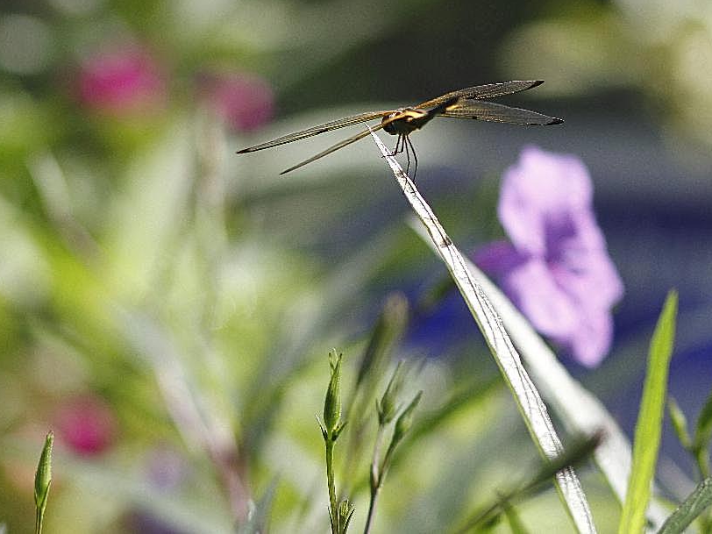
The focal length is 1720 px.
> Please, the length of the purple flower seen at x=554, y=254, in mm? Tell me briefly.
Roughly 54 millimetres at its longest.
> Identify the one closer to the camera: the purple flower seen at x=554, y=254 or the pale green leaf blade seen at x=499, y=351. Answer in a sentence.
That's the pale green leaf blade.
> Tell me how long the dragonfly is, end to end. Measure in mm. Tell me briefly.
close to 66 millimetres
